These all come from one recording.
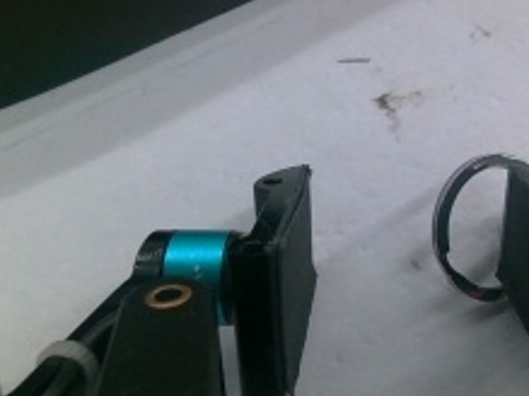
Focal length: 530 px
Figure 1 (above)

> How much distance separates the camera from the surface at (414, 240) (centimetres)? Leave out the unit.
11
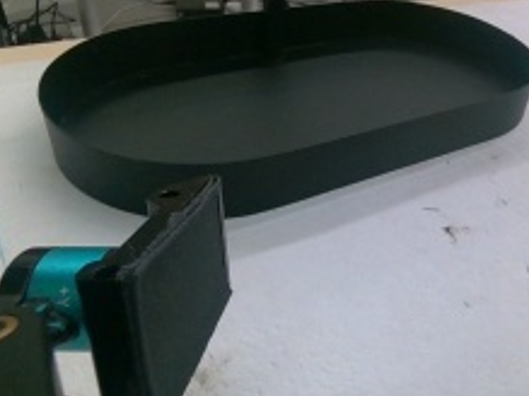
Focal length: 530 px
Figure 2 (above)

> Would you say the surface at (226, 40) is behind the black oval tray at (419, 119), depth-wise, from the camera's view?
yep
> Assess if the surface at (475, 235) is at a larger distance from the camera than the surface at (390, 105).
nope
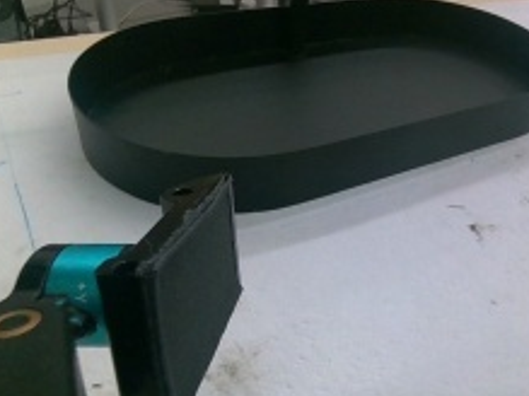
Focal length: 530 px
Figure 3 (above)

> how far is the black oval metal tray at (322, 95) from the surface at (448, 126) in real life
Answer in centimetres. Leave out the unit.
9
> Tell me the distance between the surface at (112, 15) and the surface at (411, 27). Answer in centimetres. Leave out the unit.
154
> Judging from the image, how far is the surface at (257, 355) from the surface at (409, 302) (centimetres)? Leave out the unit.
6
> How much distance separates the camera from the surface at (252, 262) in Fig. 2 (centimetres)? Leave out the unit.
22
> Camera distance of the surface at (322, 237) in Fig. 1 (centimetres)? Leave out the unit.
11
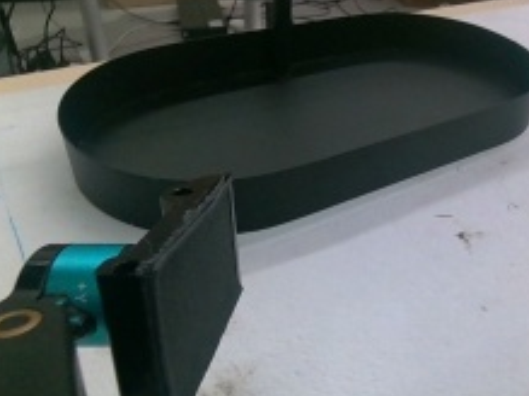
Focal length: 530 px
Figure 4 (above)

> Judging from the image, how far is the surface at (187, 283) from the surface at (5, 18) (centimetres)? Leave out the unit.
159
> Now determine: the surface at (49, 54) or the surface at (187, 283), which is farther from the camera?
surface at (49, 54)
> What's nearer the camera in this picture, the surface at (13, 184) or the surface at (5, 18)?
surface at (13, 184)
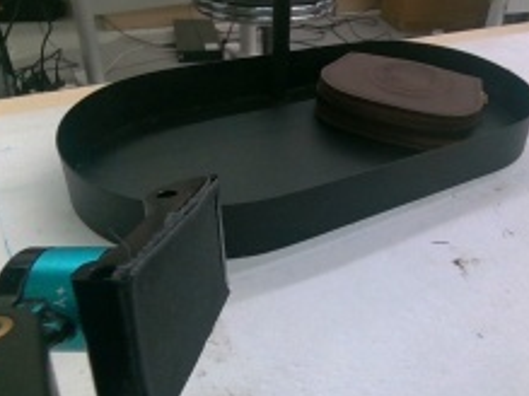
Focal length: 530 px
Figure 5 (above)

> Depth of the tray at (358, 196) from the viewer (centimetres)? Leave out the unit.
25
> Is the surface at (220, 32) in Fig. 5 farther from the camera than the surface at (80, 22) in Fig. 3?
yep
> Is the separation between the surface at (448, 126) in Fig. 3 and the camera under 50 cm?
yep
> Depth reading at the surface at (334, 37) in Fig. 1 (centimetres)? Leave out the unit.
14
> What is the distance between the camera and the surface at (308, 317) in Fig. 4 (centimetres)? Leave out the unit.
20
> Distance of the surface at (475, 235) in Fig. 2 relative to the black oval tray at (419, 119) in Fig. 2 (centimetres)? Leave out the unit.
6
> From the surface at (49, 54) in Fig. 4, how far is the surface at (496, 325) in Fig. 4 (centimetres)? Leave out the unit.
195
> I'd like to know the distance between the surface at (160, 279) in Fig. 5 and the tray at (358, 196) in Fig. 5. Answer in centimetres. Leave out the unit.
18
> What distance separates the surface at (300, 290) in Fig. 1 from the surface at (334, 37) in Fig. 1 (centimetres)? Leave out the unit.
8
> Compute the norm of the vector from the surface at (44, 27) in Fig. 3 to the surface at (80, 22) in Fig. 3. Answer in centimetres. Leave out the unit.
12
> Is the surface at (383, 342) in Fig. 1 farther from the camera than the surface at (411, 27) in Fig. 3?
nope
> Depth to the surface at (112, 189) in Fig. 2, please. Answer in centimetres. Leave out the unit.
24
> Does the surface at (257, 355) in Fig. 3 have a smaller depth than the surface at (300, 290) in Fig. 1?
nope
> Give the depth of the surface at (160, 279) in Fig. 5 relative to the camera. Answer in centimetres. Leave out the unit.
8
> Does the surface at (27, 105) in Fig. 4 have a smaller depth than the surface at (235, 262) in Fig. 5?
nope
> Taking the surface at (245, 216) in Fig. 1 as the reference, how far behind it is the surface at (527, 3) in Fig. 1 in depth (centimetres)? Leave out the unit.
3
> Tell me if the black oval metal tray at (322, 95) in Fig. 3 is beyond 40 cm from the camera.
nope
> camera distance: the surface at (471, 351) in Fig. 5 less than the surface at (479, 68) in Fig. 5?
yep
